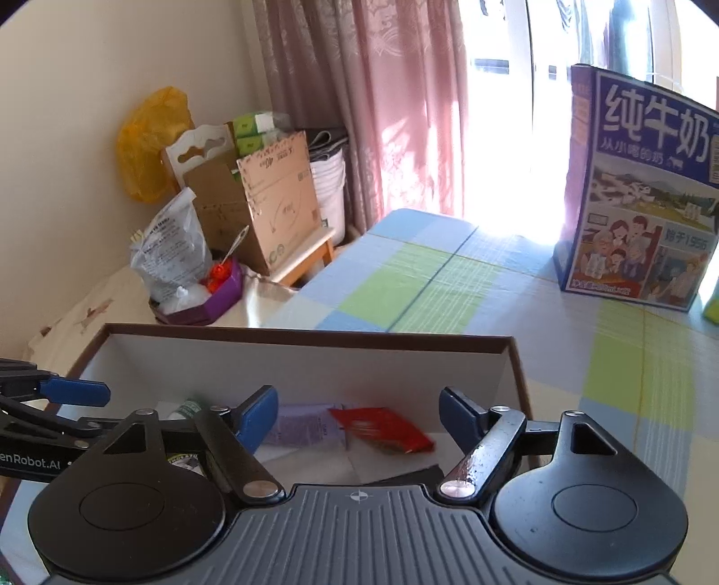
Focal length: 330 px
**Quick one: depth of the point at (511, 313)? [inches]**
Estimated at 14.2 in.

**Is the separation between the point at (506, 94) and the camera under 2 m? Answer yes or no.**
Yes.

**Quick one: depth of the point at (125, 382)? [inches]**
Maybe 10.6 in.

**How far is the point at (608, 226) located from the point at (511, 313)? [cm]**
Estimated: 15.9 cm.

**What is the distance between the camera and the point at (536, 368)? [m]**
Its depth is about 0.298 m.

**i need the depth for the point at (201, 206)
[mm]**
The camera is 982 mm from the point at (201, 206).

